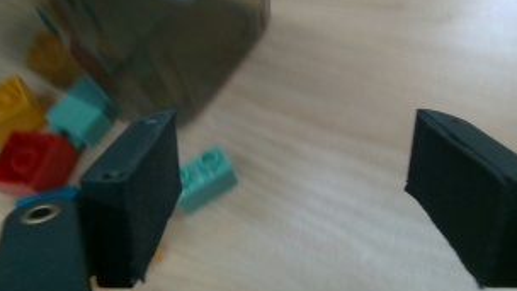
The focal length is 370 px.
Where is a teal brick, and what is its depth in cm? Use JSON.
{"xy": [208, 177], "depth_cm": 17.5}
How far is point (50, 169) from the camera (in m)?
0.193
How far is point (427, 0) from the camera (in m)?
0.254
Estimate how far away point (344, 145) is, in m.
0.197
